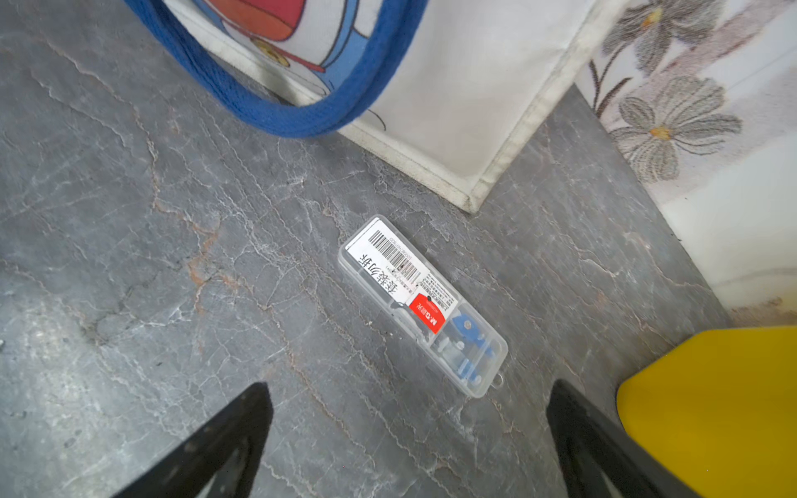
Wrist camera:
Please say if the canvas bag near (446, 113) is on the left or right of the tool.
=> Right
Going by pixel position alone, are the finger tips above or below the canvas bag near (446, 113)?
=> Below
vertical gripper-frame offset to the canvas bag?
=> Up: 78 millimeters
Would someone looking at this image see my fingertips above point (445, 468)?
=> Yes
